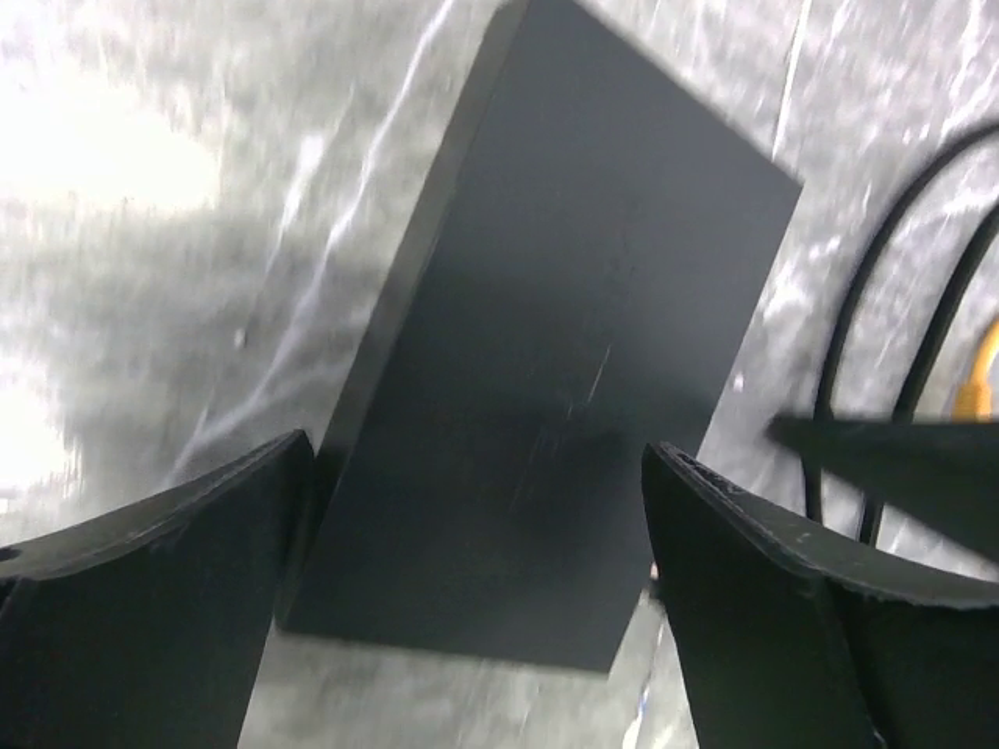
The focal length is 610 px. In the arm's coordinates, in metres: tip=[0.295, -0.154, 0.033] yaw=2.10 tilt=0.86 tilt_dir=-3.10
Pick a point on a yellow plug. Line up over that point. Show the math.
Yellow plug: pixel (973, 404)
Spot straight below the gripper: (473, 450)
Offset right in the picture: about 0.259 m
Offset up in the picture: about -0.011 m (measured in the arm's xy plane; from this camera angle, the point appears above the landing spot)
Picture right, in the arm's axes = (cos(yaw), sin(yaw)) = (cos(2.10), sin(2.10)) = (-0.505, 0.863)
Picture up, in the arm's axes = (-sin(yaw), cos(yaw)) = (-0.863, -0.505)
Move = offset right * picture right + offset up * picture up = 0.259 * (-0.505, 0.863) + (-0.011) * (-0.863, -0.505) = (-0.121, 0.229) m
Goal = tip + move = (0.295, -0.154) + (-0.121, 0.229) = (0.174, 0.075) m
Length of the move = sqrt((-0.121)^2 + 0.229^2) = 0.259 m
Lined up to begin with (within 0.02 m)? 0.259 >= 0.02, so no
